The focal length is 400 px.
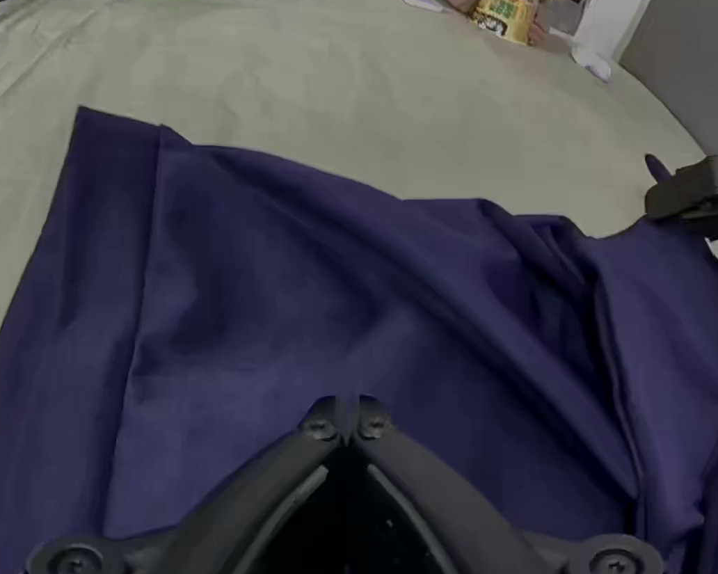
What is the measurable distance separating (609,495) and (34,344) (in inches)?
11.63

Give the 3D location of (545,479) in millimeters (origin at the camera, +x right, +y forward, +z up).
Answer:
(92, 171, -98)

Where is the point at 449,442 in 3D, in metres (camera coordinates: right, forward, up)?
(0.041, 0.172, -0.072)

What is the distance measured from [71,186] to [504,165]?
1.052 feet

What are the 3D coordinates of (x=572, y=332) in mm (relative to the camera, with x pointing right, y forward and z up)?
(127, 216, -30)

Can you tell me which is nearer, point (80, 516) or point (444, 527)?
point (444, 527)

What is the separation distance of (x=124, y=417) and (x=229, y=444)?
0.152 feet

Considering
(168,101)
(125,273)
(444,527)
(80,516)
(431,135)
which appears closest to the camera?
(444,527)

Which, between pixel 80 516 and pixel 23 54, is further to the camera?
pixel 23 54

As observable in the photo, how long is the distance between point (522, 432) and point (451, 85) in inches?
14.31

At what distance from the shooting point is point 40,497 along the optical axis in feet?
0.37

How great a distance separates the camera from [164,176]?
175mm

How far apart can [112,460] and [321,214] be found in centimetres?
14.7

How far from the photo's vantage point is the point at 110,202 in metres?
0.17

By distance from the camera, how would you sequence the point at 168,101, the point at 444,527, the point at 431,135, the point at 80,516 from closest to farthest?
the point at 444,527, the point at 80,516, the point at 168,101, the point at 431,135

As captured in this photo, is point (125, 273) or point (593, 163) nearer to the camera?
point (125, 273)

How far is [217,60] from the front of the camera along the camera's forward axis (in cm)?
31.9

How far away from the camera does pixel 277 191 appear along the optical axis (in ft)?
0.63

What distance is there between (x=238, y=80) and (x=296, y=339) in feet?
0.83

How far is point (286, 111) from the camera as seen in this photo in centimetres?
29.2

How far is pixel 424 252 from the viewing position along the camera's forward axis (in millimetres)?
189

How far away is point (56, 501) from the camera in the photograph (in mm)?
113

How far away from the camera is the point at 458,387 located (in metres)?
0.18
